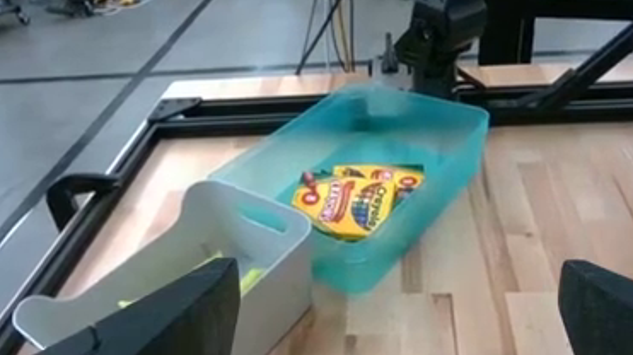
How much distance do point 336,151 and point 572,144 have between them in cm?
28.3

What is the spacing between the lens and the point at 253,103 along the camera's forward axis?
2.535 ft

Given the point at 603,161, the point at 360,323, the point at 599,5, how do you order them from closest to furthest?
the point at 360,323, the point at 603,161, the point at 599,5

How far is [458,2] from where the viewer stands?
591 mm

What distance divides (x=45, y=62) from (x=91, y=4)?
90.7 cm

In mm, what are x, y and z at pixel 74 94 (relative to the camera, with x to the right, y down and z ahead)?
(-1249, -427, 2932)

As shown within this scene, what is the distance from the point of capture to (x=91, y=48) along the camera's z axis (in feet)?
11.352

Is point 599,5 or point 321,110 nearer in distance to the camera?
point 321,110

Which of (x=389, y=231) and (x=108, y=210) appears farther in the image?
(x=108, y=210)

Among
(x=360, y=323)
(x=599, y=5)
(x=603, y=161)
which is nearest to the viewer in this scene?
(x=360, y=323)

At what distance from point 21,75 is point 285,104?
299.6cm

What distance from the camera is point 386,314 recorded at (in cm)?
46.0

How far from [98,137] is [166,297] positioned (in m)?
2.599

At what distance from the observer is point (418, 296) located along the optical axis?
1.549ft

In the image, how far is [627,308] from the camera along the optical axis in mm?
81

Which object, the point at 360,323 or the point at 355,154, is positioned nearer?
the point at 360,323

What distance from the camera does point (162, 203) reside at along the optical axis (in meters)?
0.630

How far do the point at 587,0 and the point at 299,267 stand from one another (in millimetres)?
802

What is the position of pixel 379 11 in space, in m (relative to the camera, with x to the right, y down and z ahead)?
(0.361, -0.940, 3.119)

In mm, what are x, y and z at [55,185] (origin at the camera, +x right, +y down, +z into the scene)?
(-282, 9, 615)

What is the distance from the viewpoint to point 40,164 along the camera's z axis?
236.4 centimetres

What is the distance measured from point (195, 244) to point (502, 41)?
766mm

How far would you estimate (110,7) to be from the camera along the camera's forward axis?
4134 millimetres
